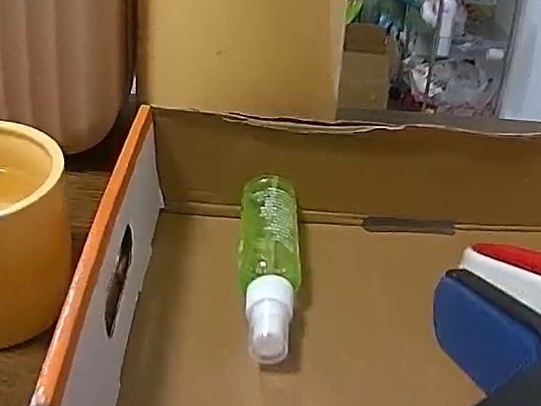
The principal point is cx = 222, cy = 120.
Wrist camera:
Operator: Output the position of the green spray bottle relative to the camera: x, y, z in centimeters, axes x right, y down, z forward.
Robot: (2.7, 6.8, 33.8)
